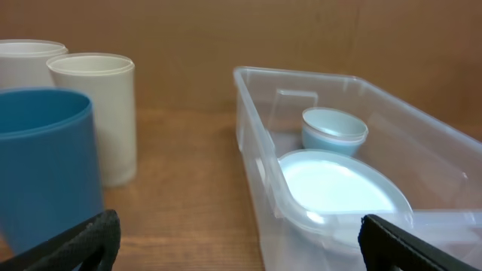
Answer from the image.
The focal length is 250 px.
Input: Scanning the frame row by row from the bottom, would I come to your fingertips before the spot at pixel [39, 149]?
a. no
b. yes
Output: b. yes
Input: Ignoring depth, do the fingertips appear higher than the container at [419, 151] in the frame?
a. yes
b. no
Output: b. no
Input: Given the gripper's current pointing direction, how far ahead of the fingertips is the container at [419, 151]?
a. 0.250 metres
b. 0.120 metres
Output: a. 0.250 metres
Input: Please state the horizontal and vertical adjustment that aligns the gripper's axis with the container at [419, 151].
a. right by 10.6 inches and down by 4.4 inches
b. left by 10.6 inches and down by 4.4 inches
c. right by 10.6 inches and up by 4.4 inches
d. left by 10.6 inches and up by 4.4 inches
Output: a. right by 10.6 inches and down by 4.4 inches
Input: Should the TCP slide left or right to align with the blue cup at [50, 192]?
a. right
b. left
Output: b. left
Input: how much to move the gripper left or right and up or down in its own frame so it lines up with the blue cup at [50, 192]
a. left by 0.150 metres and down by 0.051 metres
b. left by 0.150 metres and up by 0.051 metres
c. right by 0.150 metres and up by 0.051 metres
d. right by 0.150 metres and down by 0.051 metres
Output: a. left by 0.150 metres and down by 0.051 metres
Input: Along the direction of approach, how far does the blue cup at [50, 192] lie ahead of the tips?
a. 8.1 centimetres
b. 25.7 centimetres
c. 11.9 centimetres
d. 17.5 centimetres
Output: a. 8.1 centimetres
